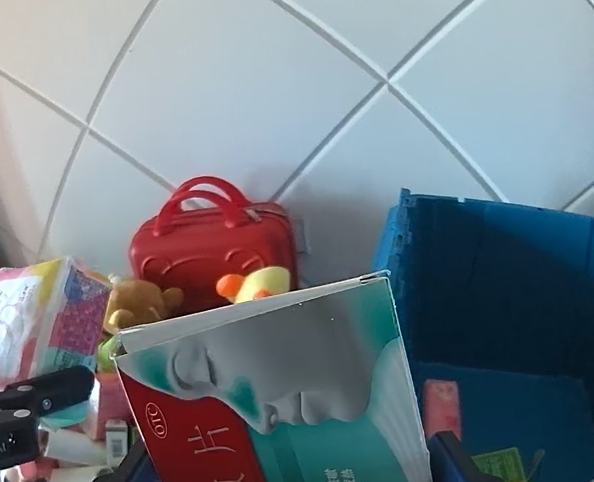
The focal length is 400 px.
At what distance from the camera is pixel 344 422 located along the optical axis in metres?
0.085

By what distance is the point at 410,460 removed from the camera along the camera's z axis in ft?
0.275

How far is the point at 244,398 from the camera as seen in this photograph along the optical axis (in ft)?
0.280

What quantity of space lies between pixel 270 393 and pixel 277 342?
0.012 meters

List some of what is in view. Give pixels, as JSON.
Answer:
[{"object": "pad pack", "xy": [39, 325]}]

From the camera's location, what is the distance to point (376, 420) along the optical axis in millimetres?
85

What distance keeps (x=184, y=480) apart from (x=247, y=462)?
0.057 ft

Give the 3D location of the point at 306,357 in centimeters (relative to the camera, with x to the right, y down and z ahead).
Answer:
(0.2, 2.6, 8.7)

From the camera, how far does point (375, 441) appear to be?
0.084m

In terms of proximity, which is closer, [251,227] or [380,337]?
[380,337]

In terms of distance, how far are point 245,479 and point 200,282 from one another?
0.575 metres

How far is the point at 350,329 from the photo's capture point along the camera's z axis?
0.286 ft

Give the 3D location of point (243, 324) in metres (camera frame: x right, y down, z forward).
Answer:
(-0.012, 0.018, 0.087)

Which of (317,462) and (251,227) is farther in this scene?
(251,227)

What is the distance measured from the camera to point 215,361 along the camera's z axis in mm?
86

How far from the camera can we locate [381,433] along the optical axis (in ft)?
0.278
